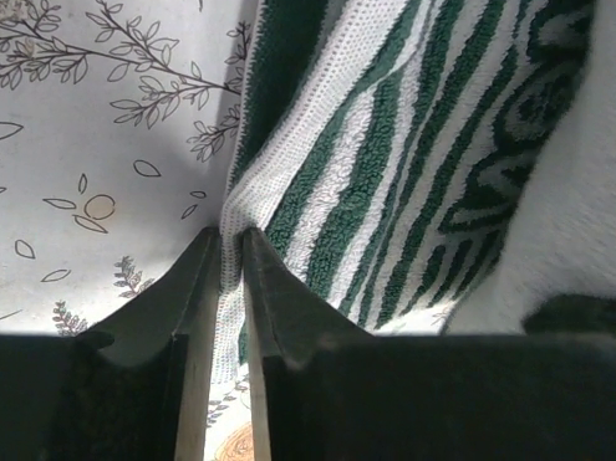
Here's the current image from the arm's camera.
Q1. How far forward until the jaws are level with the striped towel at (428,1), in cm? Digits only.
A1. 3.5

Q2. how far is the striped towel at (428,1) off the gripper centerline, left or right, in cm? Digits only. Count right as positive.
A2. 4.9

